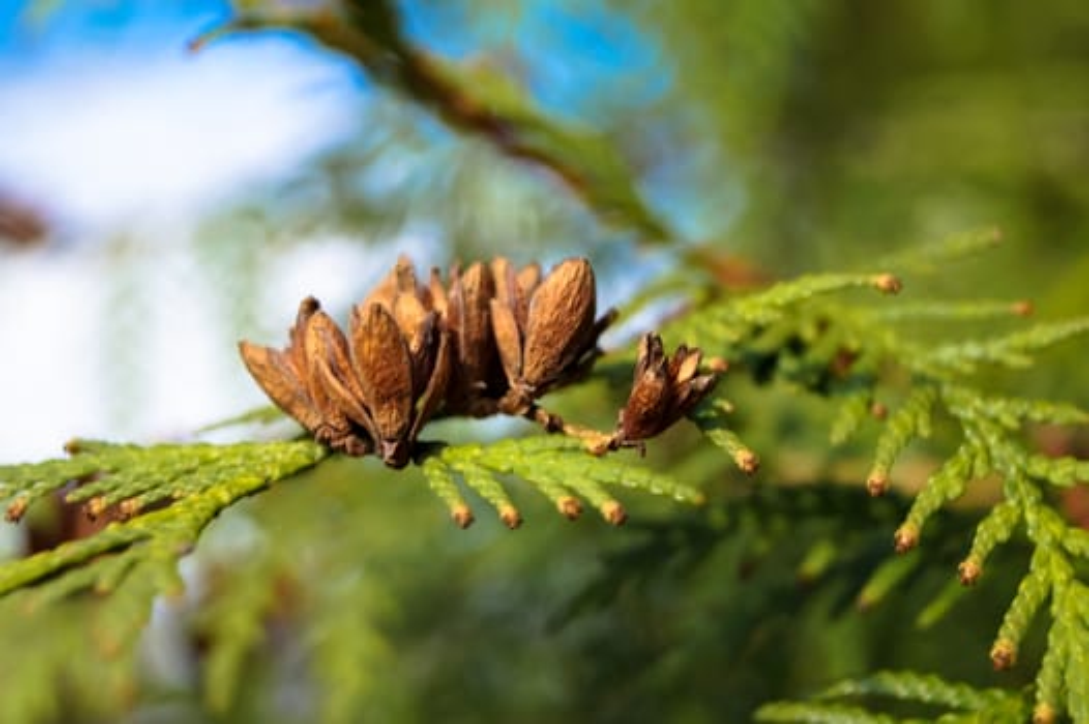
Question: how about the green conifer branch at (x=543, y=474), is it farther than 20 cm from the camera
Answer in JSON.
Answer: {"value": false}

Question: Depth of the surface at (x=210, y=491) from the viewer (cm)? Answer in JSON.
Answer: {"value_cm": 13.4}

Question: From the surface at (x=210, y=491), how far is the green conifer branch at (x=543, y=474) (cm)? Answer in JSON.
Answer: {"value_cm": 2.3}

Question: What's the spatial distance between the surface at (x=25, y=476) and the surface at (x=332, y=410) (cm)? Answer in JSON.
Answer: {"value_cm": 2.1}

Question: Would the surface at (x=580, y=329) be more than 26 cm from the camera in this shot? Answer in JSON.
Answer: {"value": false}

